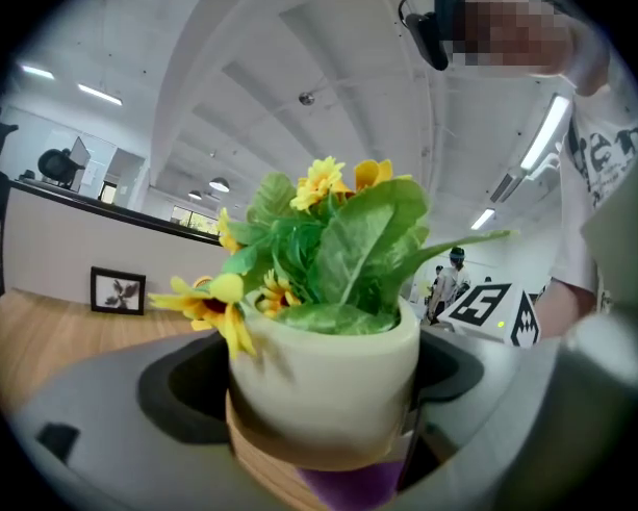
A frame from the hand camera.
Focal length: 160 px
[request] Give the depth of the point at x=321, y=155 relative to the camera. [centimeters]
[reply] Its depth is about 352.5 centimeters.
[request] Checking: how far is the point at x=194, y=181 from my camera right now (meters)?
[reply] It's roughly 4.520 meters from the lens.
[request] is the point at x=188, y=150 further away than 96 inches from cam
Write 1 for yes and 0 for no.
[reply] 1
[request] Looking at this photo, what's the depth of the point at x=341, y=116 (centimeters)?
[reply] Close to 224.6 centimeters.
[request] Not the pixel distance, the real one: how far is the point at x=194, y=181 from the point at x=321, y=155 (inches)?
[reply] About 186.8 inches.
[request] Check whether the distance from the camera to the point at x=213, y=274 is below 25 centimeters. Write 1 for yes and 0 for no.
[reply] 0
